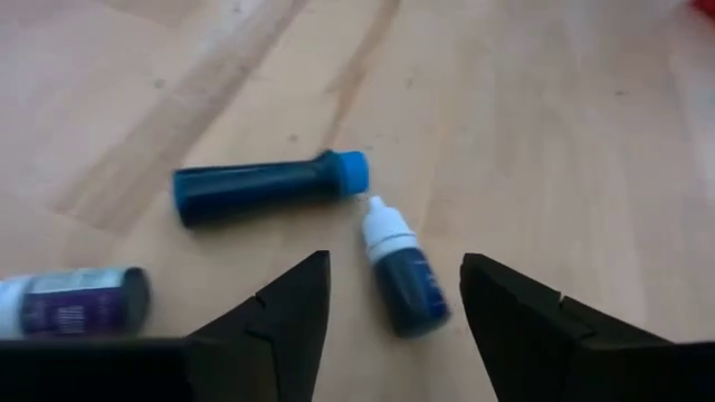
Would a block dropped immediately to the image-right of the purple-labelled bottle @ (x=73, y=302) crowd the space between the purple-labelled bottle @ (x=73, y=302) and the blue tube?
=> yes
In the camera image, which one lacks the other on its right side: the purple-labelled bottle @ (x=73, y=302) or the blue tube?
=> the blue tube
